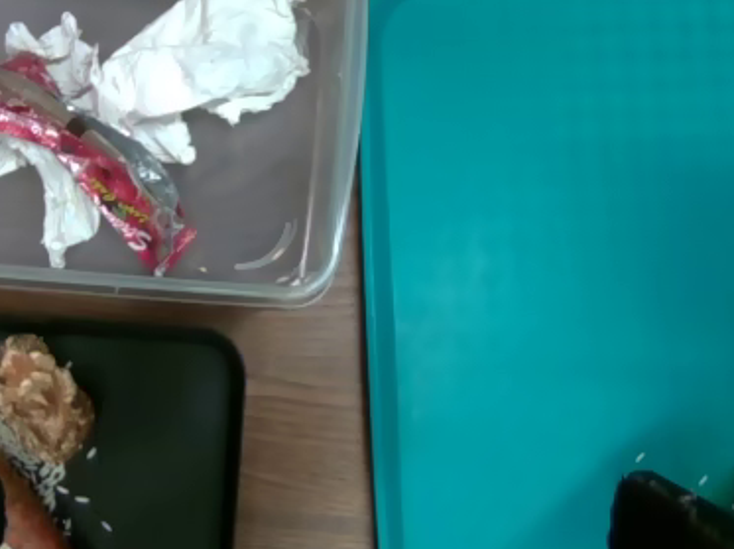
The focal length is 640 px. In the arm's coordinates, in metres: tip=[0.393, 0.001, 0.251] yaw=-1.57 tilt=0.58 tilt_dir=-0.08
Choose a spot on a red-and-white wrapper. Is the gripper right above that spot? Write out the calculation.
Red-and-white wrapper: at (81, 172)
Going straight down, the gripper lands at: (283, 390)
Error right in the image ~ -0.106 m
Error up in the image ~ 0.112 m
Image right, in the arm's axes = (cos(yaw), sin(yaw)) = (cos(-1.57), sin(-1.57)) = (0.001, -1.000)
Image up, in the arm's axes = (-sin(yaw), cos(yaw)) = (1.000, 0.001)
Move = error right * image right + error up * image up = -0.106 * (0.001, -1.000) + 0.112 * (1.000, 0.001) = (0.112, 0.106) m
Goal = tip + move = (0.393, 0.001) + (0.112, 0.106) = (0.505, 0.107) m
Distance to move = sqrt(0.112**2 + 0.106**2) = 0.154 m
Lined up (within 0.02 m)? 0.154 >= 0.02, so no
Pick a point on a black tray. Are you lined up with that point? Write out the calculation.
Black tray: at (170, 447)
Going straight down, the gripper lands at: (283, 390)
Error right in the image ~ -0.060 m
Error up in the image ~ -0.030 m
Image right, in the arm's axes = (cos(yaw), sin(yaw)) = (cos(-1.57), sin(-1.57)) = (0.001, -1.000)
Image up, in the arm's axes = (-sin(yaw), cos(yaw)) = (1.000, 0.001)
Move = error right * image right + error up * image up = -0.060 * (0.001, -1.000) + (-0.030) * (1.000, 0.001) = (-0.030, 0.060) m
Goal = tip + move = (0.393, 0.001) + (-0.030, 0.060) = (0.363, 0.061) m
Distance to move = sqrt((-0.030)**2 + 0.060**2) = 0.067 m
Lined up (within 0.02 m)? 0.067 >= 0.02, so no
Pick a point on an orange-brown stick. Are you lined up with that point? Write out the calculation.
Orange-brown stick: at (40, 534)
Going straight down, the gripper lands at: (283, 390)
Error right in the image ~ -0.120 m
Error up in the image ~ -0.070 m
Image right, in the arm's axes = (cos(yaw), sin(yaw)) = (cos(-1.57), sin(-1.57)) = (0.001, -1.000)
Image up, in the arm's axes = (-sin(yaw), cos(yaw)) = (1.000, 0.001)
Move = error right * image right + error up * image up = -0.120 * (0.001, -1.000) + (-0.070) * (1.000, 0.001) = (-0.070, 0.120) m
Goal = tip + move = (0.393, 0.001) + (-0.070, 0.120) = (0.323, 0.121) m
Distance to move = sqrt((-0.070)**2 + 0.120**2) = 0.139 m
Lined up (within 0.02 m)? 0.139 >= 0.02, so no
